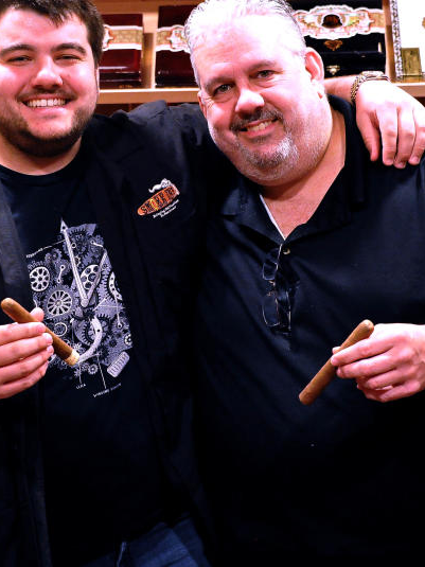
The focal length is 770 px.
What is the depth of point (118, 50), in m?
2.793
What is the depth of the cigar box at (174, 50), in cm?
279.9
